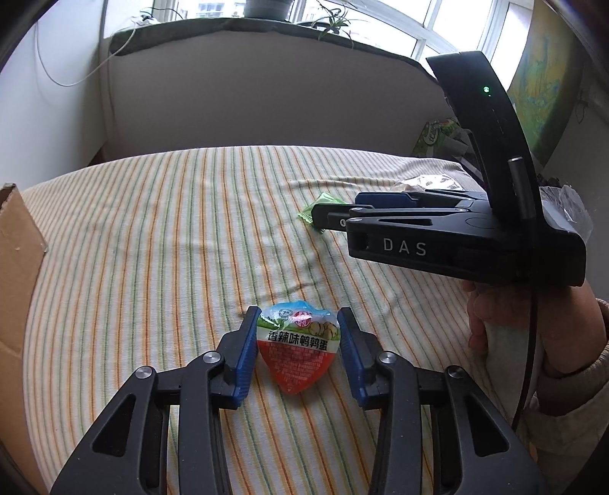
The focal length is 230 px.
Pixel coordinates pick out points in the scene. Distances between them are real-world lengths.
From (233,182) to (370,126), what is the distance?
0.685 m

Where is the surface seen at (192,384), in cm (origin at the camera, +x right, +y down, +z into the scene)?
(-3.5, 4.3, 6.2)

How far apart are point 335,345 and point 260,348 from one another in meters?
0.036

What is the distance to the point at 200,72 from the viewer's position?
1.374 feet

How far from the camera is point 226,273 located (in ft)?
0.460

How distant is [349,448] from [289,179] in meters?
0.216

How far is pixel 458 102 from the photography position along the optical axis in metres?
0.065

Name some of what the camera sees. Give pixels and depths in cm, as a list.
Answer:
- red heart-shaped snack cup (299, 345): 10.3 cm

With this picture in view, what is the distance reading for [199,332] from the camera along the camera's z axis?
11.3cm

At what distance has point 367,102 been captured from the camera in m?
0.615

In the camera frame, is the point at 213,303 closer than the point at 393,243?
No

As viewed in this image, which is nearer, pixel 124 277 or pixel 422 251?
pixel 422 251

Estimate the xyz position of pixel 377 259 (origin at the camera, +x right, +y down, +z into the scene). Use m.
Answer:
(0.035, 0.003, 0.103)

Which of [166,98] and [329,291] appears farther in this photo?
[166,98]

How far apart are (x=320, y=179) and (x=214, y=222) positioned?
0.117 m

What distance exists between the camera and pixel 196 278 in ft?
0.435

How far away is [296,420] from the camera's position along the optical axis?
94mm

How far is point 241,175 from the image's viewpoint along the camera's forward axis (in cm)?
20.5
